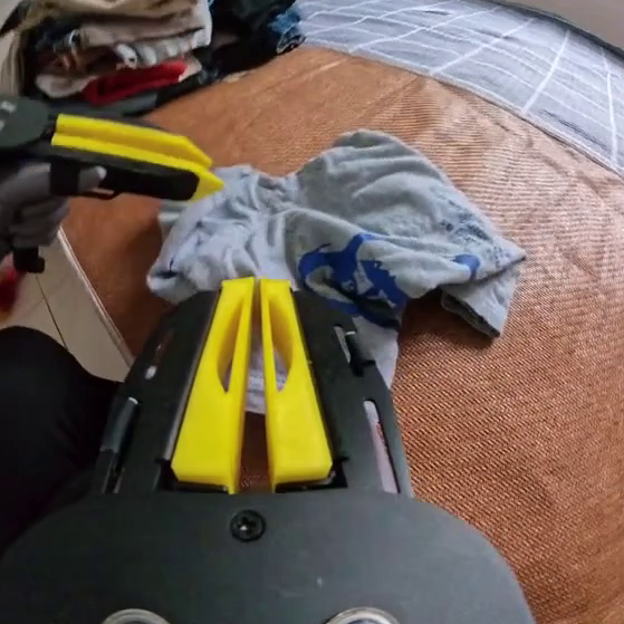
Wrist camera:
Could you estimate how far pixel x=165, y=58 is from the camera? A rough figure will do. -> about 409 mm
Depth reading at pixel x=516, y=204? A rough figure will do. -> about 359 mm
Quick one: depth of pixel x=293, y=415? A rough figure will do. -> about 74 mm
Along the viewing direction, how far away is pixel x=487, y=426? A rough figure will do. -> about 242 mm
Range to pixel x=185, y=459? A rough figure will do. -> about 61 mm
Estimate the distance between the camera and pixel x=101, y=54. A rough figure will do. -> about 330 mm
distance from pixel x=165, y=58 to pixel x=516, y=204? A rough figure will do. -> about 620 mm
How far does the camera sit from pixel x=547, y=250? A rough figure will do. -> about 324 mm
